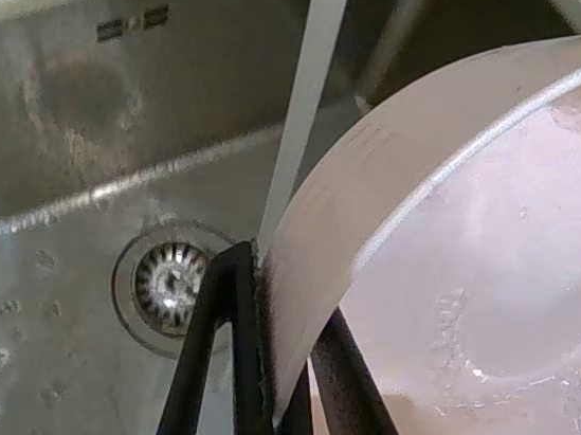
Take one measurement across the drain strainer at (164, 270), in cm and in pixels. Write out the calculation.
Real size ≈ 10.7 cm
Endpoints: (133, 336), (187, 223)
Size in pixels = √((187 − 133)² + (336 − 223)²) = 125 px
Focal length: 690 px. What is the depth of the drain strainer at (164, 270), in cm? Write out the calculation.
Depth = focal length × real size ÷ size in pixels = 690 × 10.7 ÷ 125 = 59.1 cm
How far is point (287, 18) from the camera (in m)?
0.490
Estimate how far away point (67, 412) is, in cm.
52.1
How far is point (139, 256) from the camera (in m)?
0.569
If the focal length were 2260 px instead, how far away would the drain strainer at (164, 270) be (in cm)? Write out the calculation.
Depth = focal length × real size ÷ size in pixels = 2260 × 10.7 ÷ 125 = 193.5 cm
